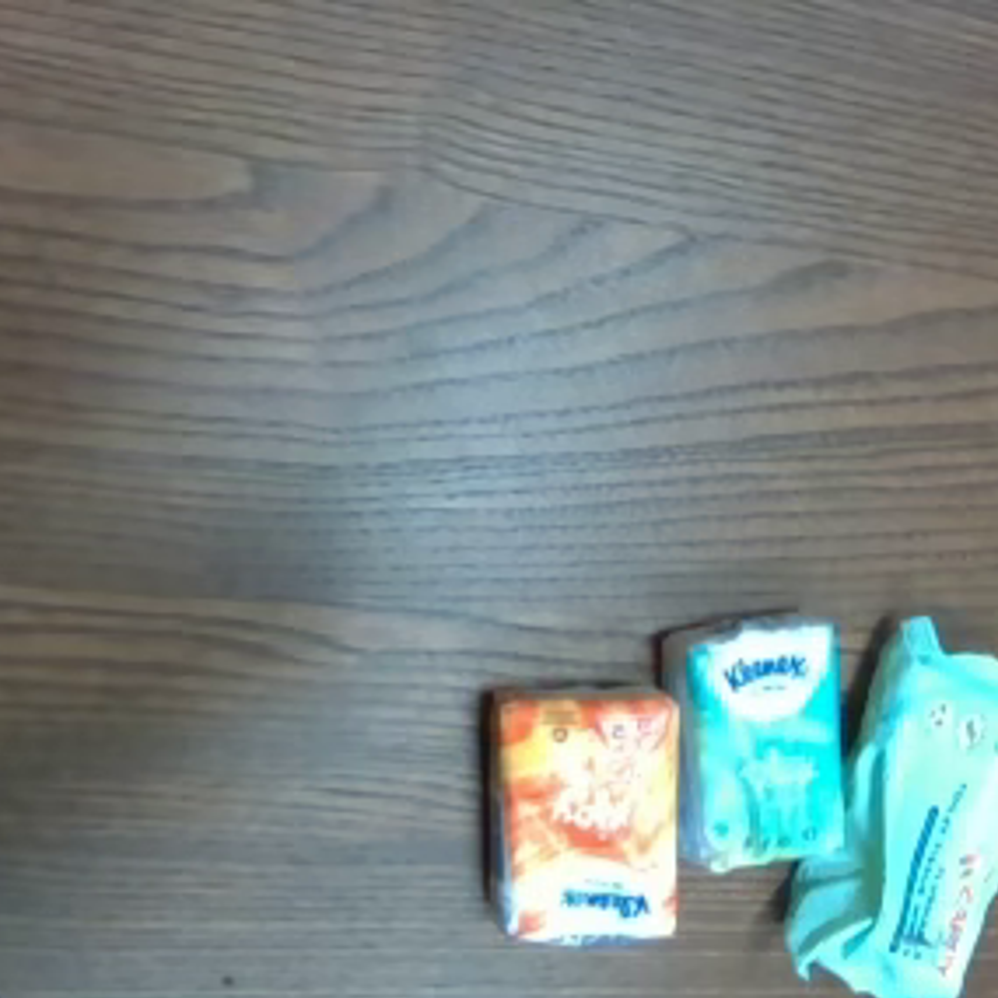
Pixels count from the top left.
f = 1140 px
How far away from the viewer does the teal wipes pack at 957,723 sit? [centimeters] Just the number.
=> 37
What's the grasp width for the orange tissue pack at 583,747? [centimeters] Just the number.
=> 5
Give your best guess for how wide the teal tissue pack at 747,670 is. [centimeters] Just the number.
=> 5
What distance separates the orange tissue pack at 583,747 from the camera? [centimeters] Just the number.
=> 33
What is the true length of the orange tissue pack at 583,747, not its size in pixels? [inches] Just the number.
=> 3
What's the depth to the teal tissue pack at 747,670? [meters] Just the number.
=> 0.34
